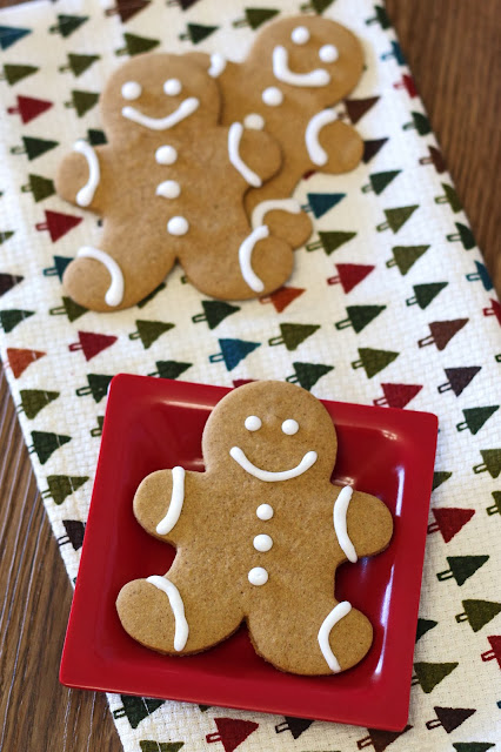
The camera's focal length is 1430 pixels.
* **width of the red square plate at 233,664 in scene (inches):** 5.3
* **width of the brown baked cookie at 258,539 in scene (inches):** 4.2
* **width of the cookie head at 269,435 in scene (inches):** 2.1
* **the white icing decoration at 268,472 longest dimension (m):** 0.032
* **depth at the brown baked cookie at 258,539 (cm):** 56.2
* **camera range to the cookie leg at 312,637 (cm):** 55.5
